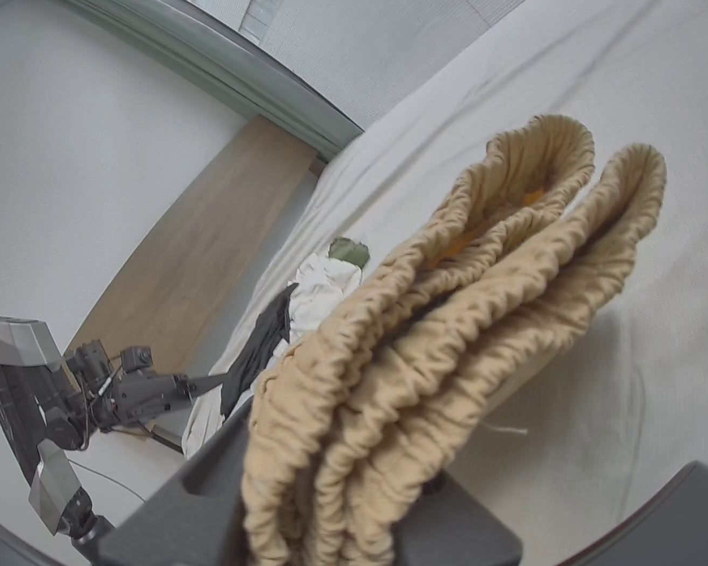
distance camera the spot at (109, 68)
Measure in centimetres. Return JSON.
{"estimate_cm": 78.7}
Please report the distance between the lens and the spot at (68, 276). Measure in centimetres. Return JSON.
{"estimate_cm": 67.2}
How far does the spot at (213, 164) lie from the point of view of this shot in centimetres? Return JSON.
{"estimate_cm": 104.0}
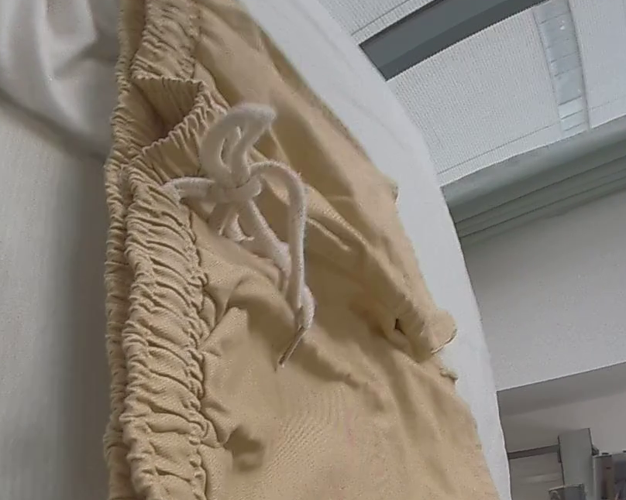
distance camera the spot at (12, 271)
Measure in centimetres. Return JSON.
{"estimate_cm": 10.0}
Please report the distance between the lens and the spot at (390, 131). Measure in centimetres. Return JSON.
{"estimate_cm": 87.3}
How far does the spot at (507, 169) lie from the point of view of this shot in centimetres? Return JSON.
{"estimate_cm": 183.2}
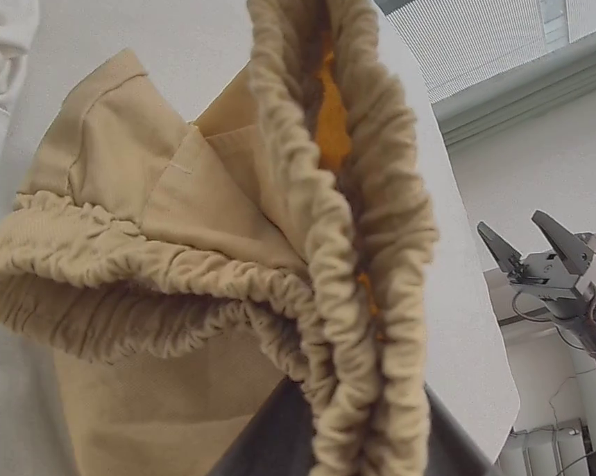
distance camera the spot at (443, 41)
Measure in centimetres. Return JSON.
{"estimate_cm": 137.6}
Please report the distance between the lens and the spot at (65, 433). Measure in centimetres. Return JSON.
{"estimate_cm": 14.6}
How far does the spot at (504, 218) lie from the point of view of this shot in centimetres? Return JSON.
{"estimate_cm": 182.3}
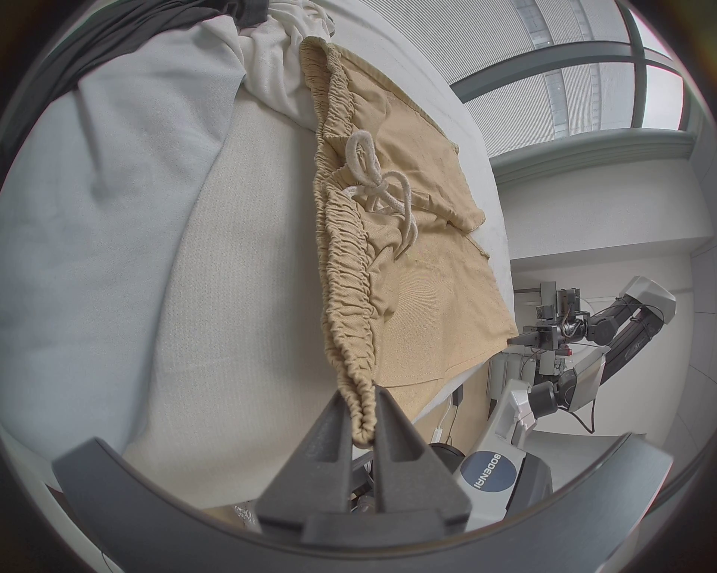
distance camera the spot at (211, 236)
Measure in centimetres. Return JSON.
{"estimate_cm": 10.3}
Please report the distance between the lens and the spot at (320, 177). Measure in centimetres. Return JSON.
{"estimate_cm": 11.9}
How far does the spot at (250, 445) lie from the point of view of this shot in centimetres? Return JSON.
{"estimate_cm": 10.2}
